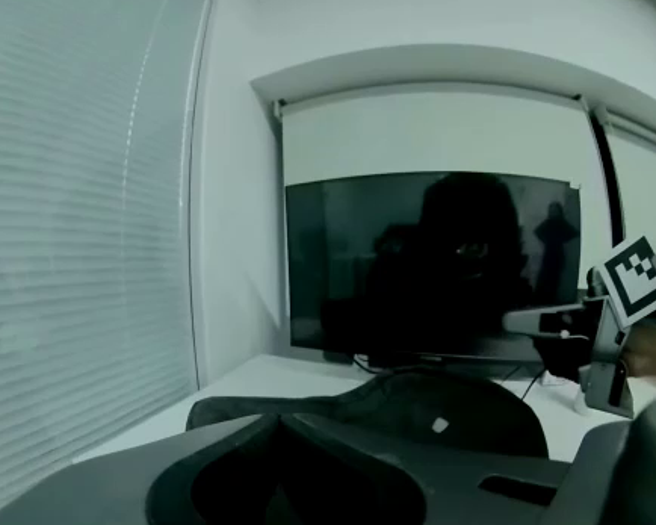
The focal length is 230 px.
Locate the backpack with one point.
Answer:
(449, 409)

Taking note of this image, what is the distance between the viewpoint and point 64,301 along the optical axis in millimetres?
190

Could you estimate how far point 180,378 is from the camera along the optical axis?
1.285ft

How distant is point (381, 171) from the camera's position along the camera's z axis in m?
0.76

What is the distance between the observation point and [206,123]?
499mm

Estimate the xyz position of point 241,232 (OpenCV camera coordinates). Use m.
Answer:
(-0.249, -0.094, 0.637)

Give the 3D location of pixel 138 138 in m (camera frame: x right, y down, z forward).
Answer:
(-0.346, -0.264, 0.331)

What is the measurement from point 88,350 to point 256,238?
560mm

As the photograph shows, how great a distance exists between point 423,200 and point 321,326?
0.32 meters

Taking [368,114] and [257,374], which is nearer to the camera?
[257,374]

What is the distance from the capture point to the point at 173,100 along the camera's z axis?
41.0 centimetres

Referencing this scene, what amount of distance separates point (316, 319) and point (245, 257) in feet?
1.03

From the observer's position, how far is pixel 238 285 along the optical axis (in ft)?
2.01

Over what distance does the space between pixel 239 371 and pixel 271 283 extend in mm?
347

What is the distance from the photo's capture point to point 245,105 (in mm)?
675

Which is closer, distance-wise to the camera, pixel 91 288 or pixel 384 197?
pixel 91 288

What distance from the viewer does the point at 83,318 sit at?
217 mm

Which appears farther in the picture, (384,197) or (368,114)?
(368,114)
